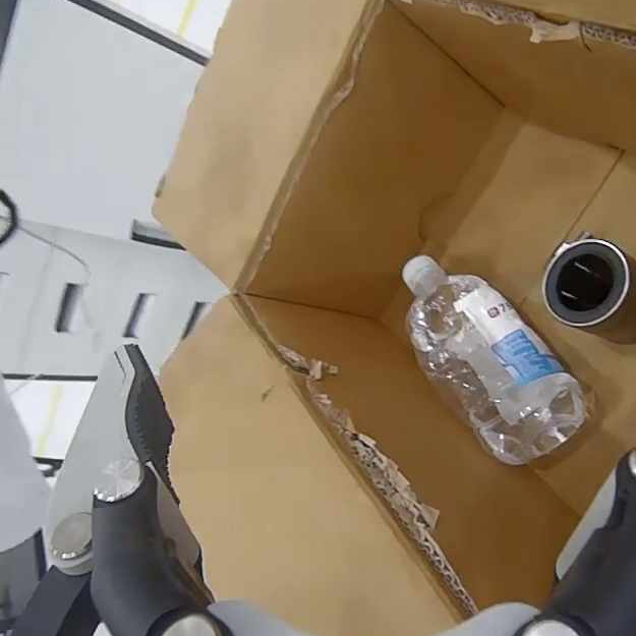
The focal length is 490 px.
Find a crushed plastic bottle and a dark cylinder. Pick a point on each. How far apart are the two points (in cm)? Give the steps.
Crushed plastic bottle: pixel (493, 367), depth ~ 34.4 cm
Dark cylinder: pixel (591, 282), depth ~ 29.6 cm
Offset in the image plane ~ 7.7 cm
Depth offset = 34.4 - 29.6 = 4.8 cm
Straight-line distance = sqrt(offset in the image plane**2 + depth offset**2) = sqrt(7.7**2 + 4.8**2) = 9.1 cm
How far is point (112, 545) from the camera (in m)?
0.07
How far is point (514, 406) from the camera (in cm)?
33.0
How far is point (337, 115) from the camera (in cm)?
33.8
